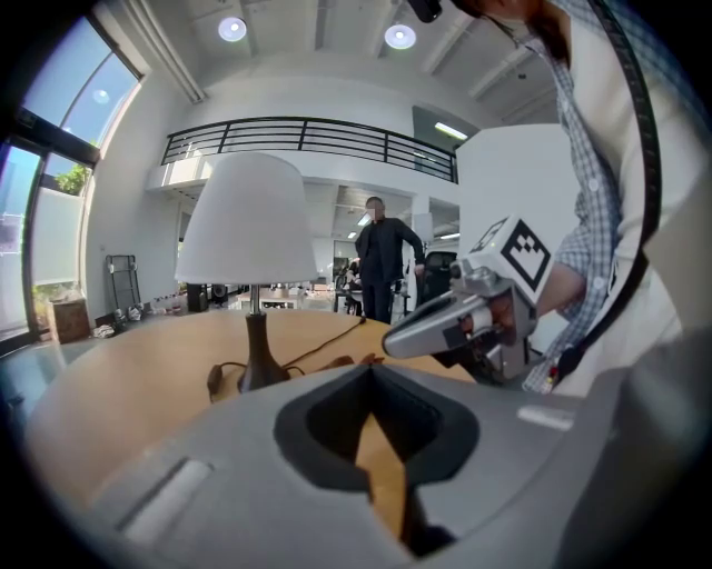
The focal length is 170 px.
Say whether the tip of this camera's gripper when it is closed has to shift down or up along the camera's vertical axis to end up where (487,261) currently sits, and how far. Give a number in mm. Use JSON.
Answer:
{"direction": "up", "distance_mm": 76}

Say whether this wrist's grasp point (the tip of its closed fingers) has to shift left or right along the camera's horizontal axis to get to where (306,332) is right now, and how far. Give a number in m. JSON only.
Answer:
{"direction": "left", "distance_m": 0.185}

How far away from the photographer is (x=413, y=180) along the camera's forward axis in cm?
248.7

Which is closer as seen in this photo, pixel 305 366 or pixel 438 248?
pixel 305 366

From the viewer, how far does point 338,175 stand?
224.6cm

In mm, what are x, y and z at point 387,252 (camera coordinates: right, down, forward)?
(267, -327, 1739)

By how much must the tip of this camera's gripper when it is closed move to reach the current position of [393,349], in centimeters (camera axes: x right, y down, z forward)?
(2.3, 1.2, 4.9)

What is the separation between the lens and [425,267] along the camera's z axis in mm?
1459

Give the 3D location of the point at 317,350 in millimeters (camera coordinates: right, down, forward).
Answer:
(-111, 167, 392)

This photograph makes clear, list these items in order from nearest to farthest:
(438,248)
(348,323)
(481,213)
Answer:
1. (348,323)
2. (481,213)
3. (438,248)

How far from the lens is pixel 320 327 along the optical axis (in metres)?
0.567

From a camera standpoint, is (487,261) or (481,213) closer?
(487,261)

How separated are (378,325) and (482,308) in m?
0.523

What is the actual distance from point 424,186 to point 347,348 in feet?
9.902

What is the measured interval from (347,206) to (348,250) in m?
3.112

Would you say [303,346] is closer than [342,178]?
Yes

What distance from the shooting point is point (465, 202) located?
8.343ft

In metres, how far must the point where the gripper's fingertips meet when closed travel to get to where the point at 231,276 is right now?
0.155

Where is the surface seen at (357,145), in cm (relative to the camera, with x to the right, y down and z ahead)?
(-8.2, -234.9, 235.0)

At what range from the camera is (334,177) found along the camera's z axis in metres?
2.240

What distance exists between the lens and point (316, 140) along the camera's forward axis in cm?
220.9

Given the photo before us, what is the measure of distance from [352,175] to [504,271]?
272.7cm

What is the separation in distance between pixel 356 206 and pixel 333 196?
667 millimetres

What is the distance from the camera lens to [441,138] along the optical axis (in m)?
3.180

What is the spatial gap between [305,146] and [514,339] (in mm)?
3282

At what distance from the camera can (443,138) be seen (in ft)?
10.478

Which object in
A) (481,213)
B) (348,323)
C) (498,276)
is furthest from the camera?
(481,213)
